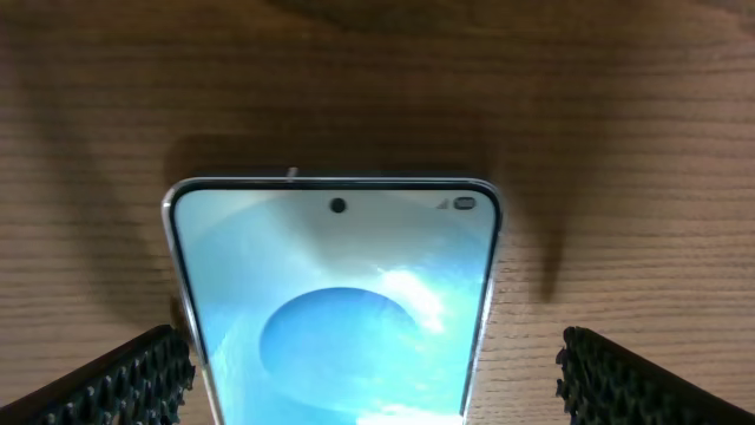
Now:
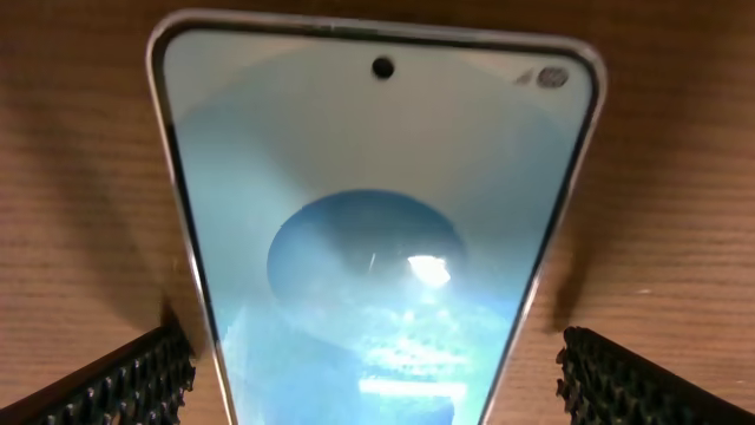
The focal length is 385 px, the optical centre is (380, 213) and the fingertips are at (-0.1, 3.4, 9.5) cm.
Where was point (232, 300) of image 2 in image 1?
[232, 373]
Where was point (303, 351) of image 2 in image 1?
[294, 414]
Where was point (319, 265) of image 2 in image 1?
[302, 346]
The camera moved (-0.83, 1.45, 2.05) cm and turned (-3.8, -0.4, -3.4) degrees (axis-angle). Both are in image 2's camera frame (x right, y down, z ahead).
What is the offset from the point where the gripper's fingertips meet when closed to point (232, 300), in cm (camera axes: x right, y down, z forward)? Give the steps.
In image 1: (232, 373)
Lens distortion: small
Without the rotation = (232, 373) rotated by (3.8, 0.4, 3.4) degrees = (230, 335)
Shift in y = 335 − 300 = 35 px
Pixels from centre = 335 − 213 = 122 px
Depth = (focal length × move down − pixels from centre × move ahead) / shift = (385 × 1.45 − 122 × 2.05) / 35 = (558.25 − 250.1) / 35 = 308.15 / 35 = 8.8 cm
Right of the camera = (x − centre x) × depth / focal length = (232 − 380) × 8.8 / 385 = -3.4 cm
Down from the camera = (y − centre y) × depth / focal length = (300 − 213) × 8.8 / 385 = 2.0 cm
Offset = (right, down, depth) − fingertips = (-3.4, 2.0, 8.8) − (-0.1, 3.4, 9.5) = (-3.3, -1.4, -0.7) cm
Is that point where the fingertips would close? maybe
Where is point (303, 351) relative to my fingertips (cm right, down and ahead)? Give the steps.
In image 1: (294, 414)
Lens distortion: small
Without the rotation = (294, 414) rotated by (3.8, 0.4, 3.4) degrees = (289, 377)
Shift in y = 377 − 351 = 26 px
Pixels from centre = 377 − 213 = 164 px
Depth = (focal length × move down − pixels from centre × move ahead) / shift = (385 × 1.45 − 164 × 2.05) / 26 = (558.25 − 336.2) / 26 = 222.05 / 26 = 8.5 cm
Right of the camera = (x − centre x) × depth / focal length = (303 − 380) × 8.5 / 385 = -1.7 cm
Down from the camera = (y − centre y) × depth / focal length = (351 − 213) × 8.5 / 385 = 3.0 cm
Offset = (right, down, depth) − fingertips = (-1.7, 3.0, 8.5) − (-0.1, 3.4, 9.5) = (-1.6, -0.4, -1.0) cm
Is that point where the fingertips would close? yes
